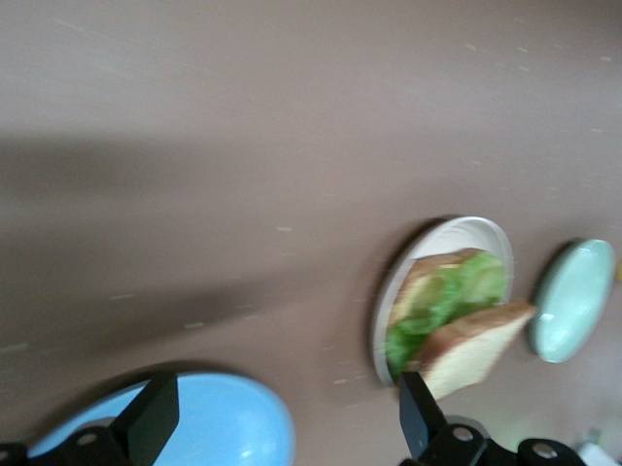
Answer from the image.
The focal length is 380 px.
Operator: Tell me the distance from the camera to the blue plate near <213, 428>. Report lengths in m. Digits only.
Robot: 0.292
Operator: Tell me the distance from the camera to the point at <223, 332>. Report lengths in m. Digits only.
Robot: 0.282
Operator: Tell me the distance from the camera to the point at <62, 170>. Report lengths in m. Digits only.
Robot: 0.203
Operator: Tell me the distance from the camera to the sandwich near <457, 311>. Report lengths in m. Digits only.
Robot: 0.363
Operator: Tell me the distance from the camera to the beige plate near <487, 225>. Report lengths in m. Digits only.
Robot: 0.394
Operator: Tell me the distance from the camera to the point at <422, 250>. Report lengths in m. Digits only.
Robot: 0.366
Operator: What depth would a depth sensor at the camera report for the point at <179, 175>, in m? Digits only.
Robot: 0.237
